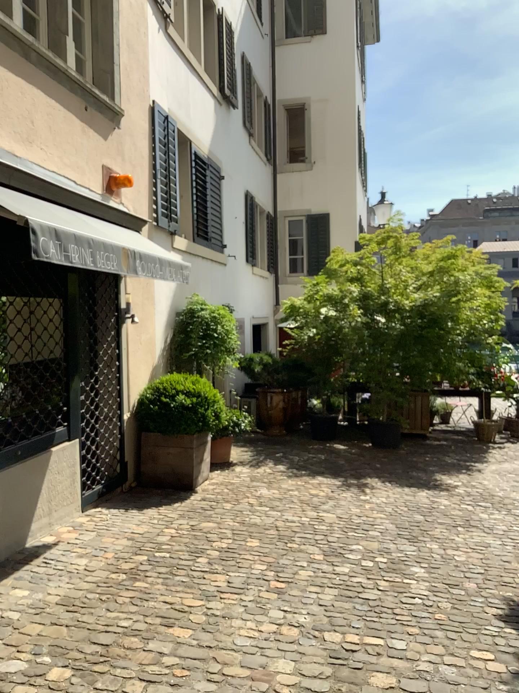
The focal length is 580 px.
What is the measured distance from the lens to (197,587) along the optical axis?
3.45 meters

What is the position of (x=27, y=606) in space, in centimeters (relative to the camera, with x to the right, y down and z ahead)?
(-129, 144, 320)

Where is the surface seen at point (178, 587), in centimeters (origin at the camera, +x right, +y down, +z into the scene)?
(-49, 144, 344)

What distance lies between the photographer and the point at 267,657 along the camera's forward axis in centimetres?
271

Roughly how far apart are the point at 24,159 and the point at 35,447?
2.06 metres

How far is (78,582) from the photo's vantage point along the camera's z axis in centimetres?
351

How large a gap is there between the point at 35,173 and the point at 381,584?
358 cm

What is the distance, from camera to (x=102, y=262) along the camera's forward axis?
389 cm

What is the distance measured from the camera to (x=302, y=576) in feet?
12.1

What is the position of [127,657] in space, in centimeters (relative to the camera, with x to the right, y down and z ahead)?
(-62, 145, 268)

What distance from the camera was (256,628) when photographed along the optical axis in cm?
299

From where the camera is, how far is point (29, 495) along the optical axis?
13.7 ft

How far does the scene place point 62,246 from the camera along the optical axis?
11.0 feet

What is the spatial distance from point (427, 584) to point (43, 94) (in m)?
4.37

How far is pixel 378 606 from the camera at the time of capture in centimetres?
331
